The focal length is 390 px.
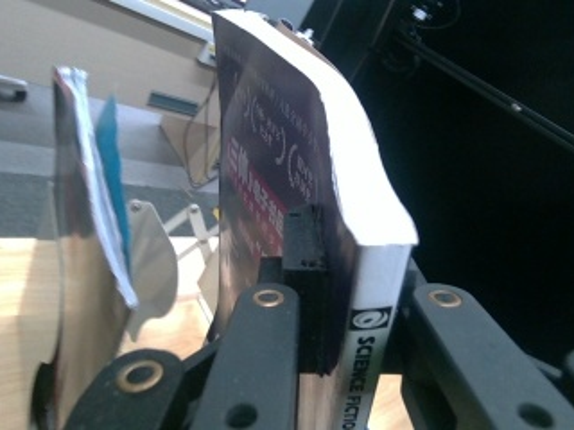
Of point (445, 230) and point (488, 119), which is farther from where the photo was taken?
point (445, 230)

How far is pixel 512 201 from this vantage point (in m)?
1.207

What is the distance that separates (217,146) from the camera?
6.285ft

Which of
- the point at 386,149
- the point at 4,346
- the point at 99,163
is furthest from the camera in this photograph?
the point at 386,149

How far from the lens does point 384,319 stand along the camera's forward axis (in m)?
0.069

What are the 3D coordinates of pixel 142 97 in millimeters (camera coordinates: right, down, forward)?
(-574, -468, 1550)

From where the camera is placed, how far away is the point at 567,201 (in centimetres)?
109.7

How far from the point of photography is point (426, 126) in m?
1.443

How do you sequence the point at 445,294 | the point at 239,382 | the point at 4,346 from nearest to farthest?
1. the point at 239,382
2. the point at 445,294
3. the point at 4,346

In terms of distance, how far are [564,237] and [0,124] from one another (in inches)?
81.59

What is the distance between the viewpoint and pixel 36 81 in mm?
1333

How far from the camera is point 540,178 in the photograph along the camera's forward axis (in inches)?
45.16

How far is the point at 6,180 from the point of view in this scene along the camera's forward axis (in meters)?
1.373

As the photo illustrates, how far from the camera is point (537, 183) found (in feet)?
3.782

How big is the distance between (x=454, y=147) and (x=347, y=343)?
4.687 ft

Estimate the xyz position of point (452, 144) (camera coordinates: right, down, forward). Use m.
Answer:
(0.583, -0.249, 1.356)

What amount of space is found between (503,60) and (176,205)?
1.388m

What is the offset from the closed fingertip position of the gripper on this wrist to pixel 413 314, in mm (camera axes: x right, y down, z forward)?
(12, 11, -42)

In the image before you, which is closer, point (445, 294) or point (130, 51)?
point (445, 294)

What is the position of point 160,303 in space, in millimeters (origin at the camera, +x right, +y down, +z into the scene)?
(-123, 86, 379)

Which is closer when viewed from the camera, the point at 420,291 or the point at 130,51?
the point at 420,291

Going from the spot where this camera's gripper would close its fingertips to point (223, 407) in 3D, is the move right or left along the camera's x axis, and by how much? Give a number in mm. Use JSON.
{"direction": "left", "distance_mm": 19}

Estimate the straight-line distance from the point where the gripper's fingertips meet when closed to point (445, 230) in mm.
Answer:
1364

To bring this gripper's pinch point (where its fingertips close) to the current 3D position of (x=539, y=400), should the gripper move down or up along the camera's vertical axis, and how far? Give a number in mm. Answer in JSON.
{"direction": "down", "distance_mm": 16}

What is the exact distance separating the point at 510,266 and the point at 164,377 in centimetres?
136.1

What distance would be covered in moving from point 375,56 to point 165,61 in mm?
828

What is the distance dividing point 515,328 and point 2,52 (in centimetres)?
182.1
